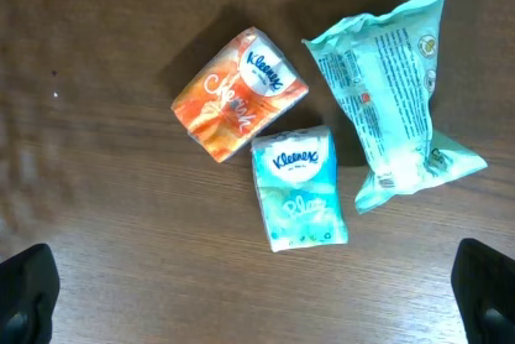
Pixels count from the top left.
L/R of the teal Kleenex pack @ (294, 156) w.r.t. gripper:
Right.
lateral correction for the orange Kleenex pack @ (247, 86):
0.7 cm left.
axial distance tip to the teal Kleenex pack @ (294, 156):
14.6 cm.
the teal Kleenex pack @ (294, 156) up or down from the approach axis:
Down.
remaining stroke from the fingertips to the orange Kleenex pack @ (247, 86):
16.5 cm.
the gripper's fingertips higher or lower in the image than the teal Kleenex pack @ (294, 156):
Lower.
